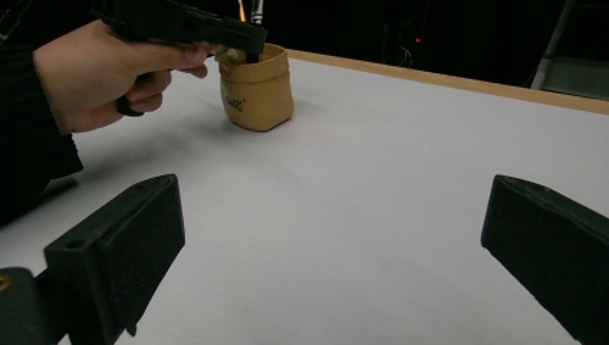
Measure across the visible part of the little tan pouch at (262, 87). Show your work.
Real size ≈ 7.6 cm
Opposite edges: (222, 92), (290, 84)
Apparent size = √((290 - 222)² + (92 - 84)²) = 68 px
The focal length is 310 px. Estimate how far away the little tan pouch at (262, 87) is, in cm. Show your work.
Distance = focal length · real size / apparent size = 310 · 7.6 / 68 = 34.6 cm
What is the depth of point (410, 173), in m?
0.27
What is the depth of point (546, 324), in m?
0.16
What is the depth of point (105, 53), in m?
0.24
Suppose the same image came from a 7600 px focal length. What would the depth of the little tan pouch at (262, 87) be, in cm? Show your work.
Distance = focal length · real size / apparent size = 7600 · 7.6 / 68 = 849.4 cm
